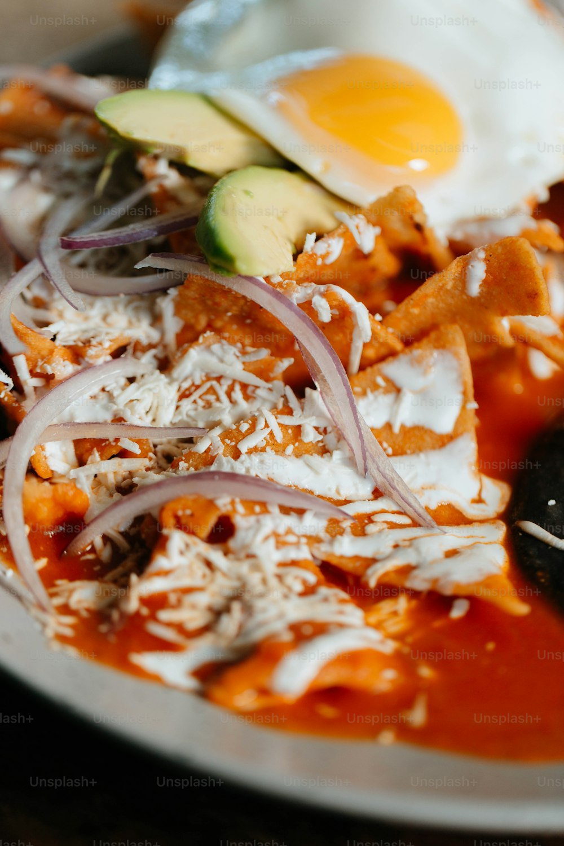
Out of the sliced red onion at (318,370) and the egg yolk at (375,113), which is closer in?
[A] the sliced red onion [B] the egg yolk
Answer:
A
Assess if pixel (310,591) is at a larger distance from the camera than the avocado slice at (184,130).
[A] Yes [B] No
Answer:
B
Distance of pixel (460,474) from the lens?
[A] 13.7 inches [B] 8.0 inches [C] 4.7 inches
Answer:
B
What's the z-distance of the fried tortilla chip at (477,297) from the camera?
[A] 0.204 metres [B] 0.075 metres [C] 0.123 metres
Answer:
A
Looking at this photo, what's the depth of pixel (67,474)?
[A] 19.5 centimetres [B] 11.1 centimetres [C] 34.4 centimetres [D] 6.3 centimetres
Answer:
A
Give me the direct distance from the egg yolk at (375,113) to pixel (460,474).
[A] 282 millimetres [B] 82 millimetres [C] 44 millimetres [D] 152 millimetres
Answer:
B
